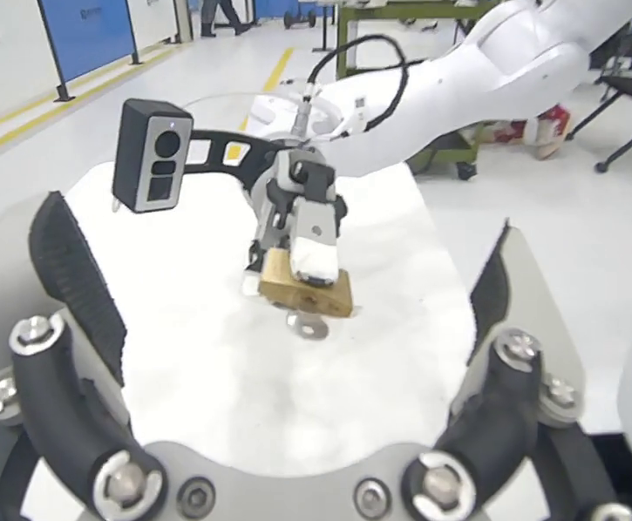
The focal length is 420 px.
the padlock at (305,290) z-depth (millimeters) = 193
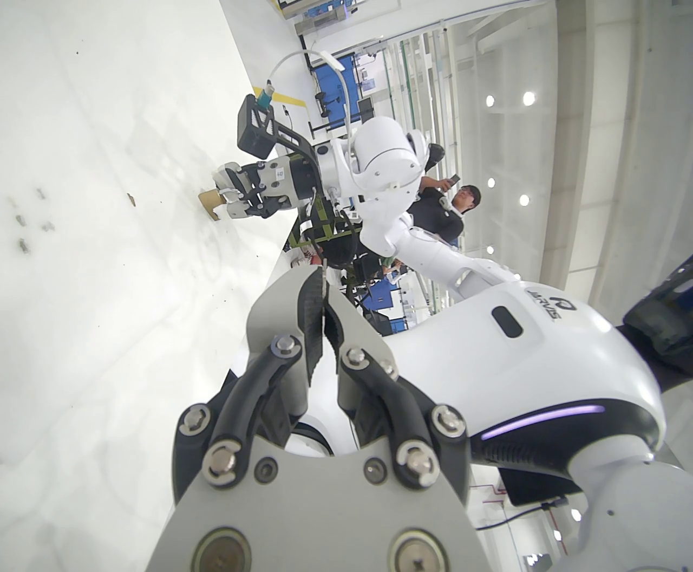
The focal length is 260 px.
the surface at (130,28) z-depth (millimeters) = 288
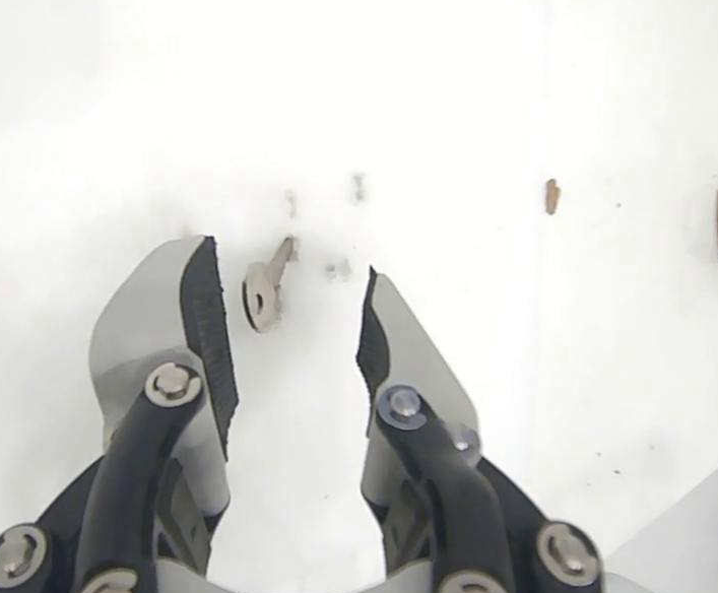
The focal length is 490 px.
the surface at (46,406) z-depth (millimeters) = 127
